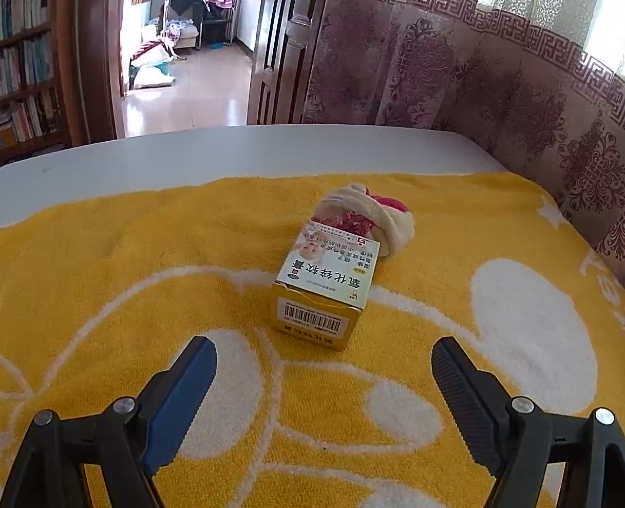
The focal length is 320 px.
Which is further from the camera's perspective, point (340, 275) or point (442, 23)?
point (442, 23)

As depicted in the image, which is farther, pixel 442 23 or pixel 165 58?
pixel 165 58

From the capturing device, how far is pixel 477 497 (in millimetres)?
112

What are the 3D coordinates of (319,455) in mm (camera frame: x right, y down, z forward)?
(2, 96, 129)

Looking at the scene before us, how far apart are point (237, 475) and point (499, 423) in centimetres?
11.4

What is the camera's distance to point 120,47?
1707 mm

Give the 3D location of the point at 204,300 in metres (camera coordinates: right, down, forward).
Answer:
(-0.065, 0.028, 0.183)

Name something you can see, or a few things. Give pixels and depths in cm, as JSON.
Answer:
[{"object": "balled sock", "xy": [372, 213], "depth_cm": 17.9}, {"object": "yellow towel", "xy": [113, 262], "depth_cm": 18.8}, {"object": "small carton", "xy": [323, 287], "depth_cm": 14.6}, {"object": "tabletop", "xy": [123, 154], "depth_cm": 29.5}]

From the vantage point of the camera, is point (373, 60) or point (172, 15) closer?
point (373, 60)

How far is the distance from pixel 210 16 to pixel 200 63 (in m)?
0.975

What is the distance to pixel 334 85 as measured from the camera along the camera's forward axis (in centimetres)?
69.0

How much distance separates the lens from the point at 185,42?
2.978 metres

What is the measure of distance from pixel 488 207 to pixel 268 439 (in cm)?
31.6

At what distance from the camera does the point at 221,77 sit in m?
2.595

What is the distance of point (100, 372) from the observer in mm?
135

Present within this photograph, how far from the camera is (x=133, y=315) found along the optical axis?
166mm

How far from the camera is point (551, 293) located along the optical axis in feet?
0.762

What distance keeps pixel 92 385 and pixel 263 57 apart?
142.7 cm
